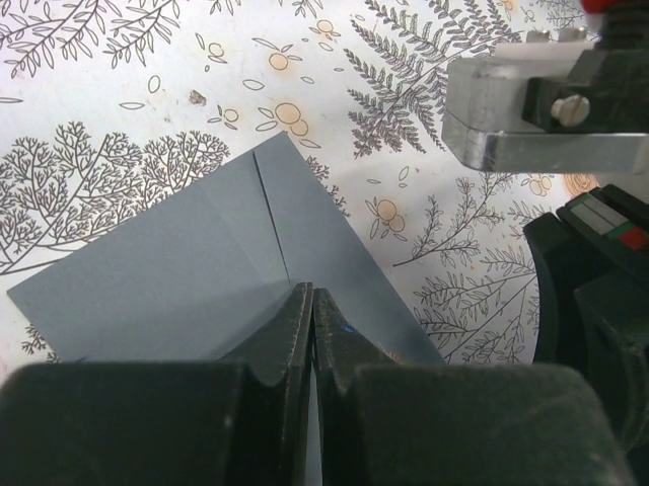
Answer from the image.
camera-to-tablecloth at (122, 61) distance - 0.14 m.
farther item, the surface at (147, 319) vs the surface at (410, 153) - The surface at (410, 153).
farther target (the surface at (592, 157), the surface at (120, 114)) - The surface at (120, 114).
